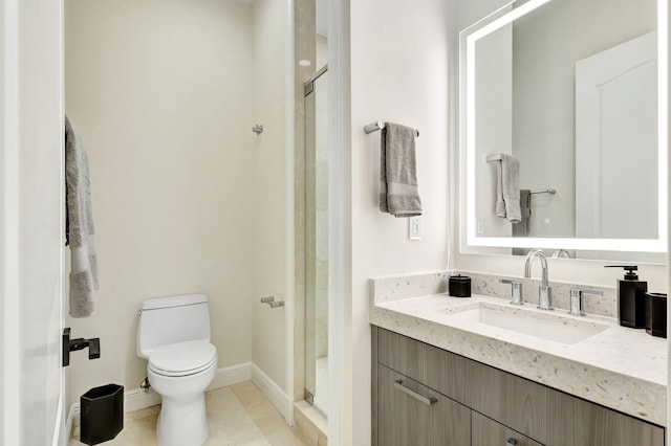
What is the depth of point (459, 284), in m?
1.59
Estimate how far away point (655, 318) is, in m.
1.04
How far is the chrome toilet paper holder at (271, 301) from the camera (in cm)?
218.7
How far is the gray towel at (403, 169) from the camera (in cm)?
144.8
